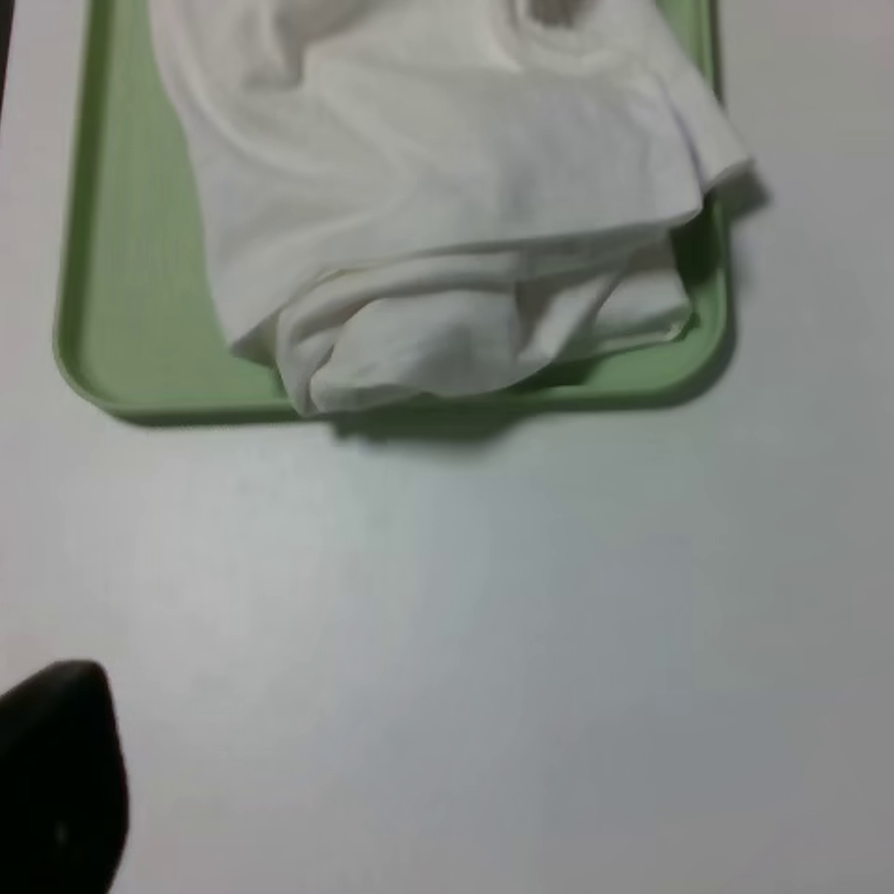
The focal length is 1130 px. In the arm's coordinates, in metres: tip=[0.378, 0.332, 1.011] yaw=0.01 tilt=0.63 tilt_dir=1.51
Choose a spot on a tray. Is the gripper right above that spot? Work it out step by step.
Tray: pixel (107, 362)
Going straight down, the gripper lands at: (517, 720)
Error right in the image ≈ -0.160 m
Error up in the image ≈ 0.139 m
Image right, in the arm's axes = (cos(yaw), sin(yaw)) = (cos(0.01), sin(0.01)) = (1.000, 0.010)
Image up, in the arm's axes = (-sin(yaw), cos(yaw)) = (-0.010, 1.000)
Move = error right × image right + error up × image up = -0.160 × (1.000, 0.010) + 0.139 × (-0.010, 1.000) = (-0.161, 0.137) m
Goal = tip + move = (0.378, 0.332) + (-0.161, 0.137) = (0.217, 0.469) m
Length of the move = √((-0.161)² + 0.137²) = 0.211 m
Lined up (within 0.02 m)? 0.211 ≥ 0.02, so no
